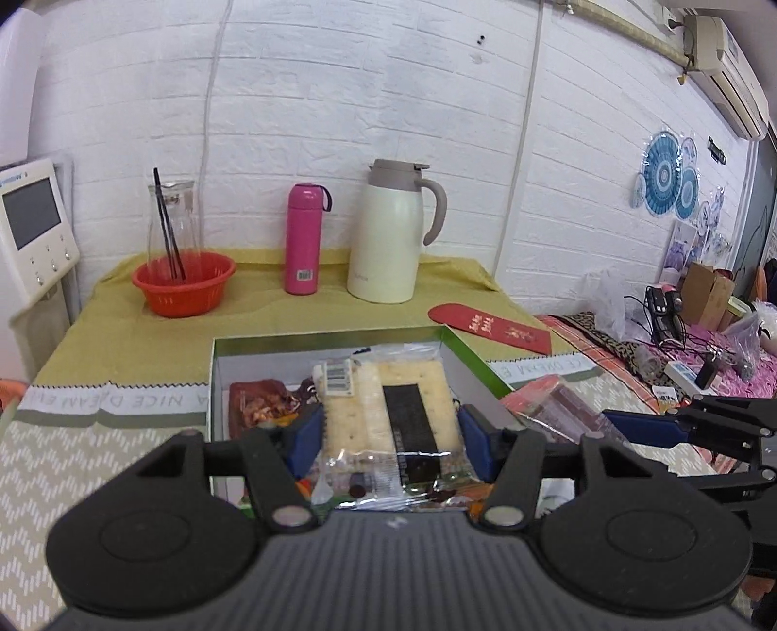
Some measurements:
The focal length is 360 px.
Which direction, right or left, must x grow across the image so that the red envelope gets a smaller x than the pink bottle at (304, 240)?
Answer: Left.
Is the left half of the image free of the part of the orange basket at (185, 290)?
Answer: No.
Which way would a fan aimed from the pink bottle at (304, 240) at the red envelope push the air, left or right as seen by the camera?
Answer: Right.
Which edge of the photo, left or right, is the orange basket at (185, 290) farther from?
Answer: Right.
